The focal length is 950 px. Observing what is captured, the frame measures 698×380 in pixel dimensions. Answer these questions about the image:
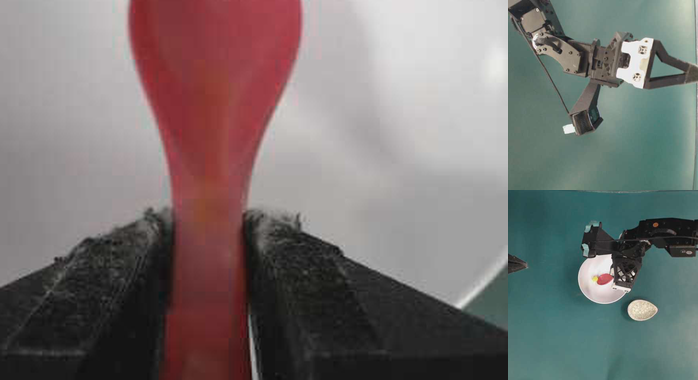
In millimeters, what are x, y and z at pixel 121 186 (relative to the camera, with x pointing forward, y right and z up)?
(247, -35, 1)

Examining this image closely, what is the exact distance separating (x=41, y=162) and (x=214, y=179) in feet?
0.278

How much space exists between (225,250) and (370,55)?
8.7 cm

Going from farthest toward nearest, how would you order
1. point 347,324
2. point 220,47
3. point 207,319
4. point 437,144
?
point 437,144
point 220,47
point 207,319
point 347,324

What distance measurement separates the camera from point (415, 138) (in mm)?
218

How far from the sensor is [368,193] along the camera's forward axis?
224 mm

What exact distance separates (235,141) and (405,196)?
5.7 cm

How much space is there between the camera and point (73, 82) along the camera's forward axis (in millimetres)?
244

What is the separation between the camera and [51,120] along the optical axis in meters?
0.242

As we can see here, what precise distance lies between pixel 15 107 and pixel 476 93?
0.113m

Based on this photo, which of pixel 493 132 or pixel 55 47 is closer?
pixel 493 132

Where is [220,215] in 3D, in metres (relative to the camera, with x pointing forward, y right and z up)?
(0.165, -0.006, -0.004)

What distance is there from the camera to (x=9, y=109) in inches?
9.35

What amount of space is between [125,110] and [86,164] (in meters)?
0.017

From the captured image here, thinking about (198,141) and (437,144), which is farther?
(437,144)

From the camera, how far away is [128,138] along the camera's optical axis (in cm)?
24.7

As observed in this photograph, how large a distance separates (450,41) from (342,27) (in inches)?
1.15

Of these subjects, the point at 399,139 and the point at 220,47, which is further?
the point at 399,139

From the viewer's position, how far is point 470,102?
20.7cm

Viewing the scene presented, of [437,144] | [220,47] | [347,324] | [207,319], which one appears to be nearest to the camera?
[347,324]

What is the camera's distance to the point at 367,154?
228 millimetres

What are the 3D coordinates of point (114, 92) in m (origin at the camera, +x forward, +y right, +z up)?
(0.246, -0.036, 0.026)

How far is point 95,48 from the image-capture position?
0.803ft
